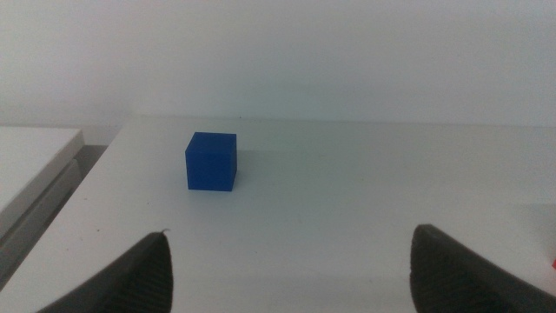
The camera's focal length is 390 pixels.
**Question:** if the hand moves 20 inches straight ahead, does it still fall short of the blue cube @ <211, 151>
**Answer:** No

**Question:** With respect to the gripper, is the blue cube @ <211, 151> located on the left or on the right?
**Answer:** Left

